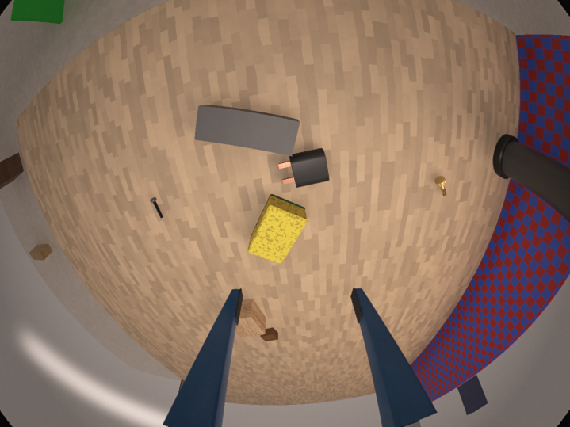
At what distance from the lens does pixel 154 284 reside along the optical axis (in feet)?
1.327

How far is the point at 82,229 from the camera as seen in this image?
0.335 metres

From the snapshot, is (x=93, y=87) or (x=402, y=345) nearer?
(x=93, y=87)

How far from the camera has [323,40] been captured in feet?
0.662

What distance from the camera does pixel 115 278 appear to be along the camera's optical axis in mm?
406

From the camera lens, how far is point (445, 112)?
237 millimetres

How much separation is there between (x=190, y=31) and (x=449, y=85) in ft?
1.219

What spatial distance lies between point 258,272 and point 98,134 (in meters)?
0.376

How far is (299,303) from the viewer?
426 mm

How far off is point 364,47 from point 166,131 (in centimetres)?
28.7

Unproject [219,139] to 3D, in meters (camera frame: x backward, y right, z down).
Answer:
(-0.223, -0.073, -0.083)

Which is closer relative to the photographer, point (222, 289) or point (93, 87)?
point (93, 87)

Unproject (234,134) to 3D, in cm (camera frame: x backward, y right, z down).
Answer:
(-22.1, -5.6, -8.7)

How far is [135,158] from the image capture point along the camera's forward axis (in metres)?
0.270

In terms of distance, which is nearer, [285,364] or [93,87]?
[93,87]

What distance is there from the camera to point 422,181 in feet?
0.963

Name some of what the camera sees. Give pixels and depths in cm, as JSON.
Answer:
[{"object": "block", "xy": [246, 128], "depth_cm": 21.9}, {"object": "sponge", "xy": [277, 229], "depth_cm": 28.7}, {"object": "bolt", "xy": [156, 207], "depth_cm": 30.3}, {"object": "charger", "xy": [307, 168], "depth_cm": 25.9}]

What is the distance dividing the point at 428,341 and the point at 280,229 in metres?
0.809
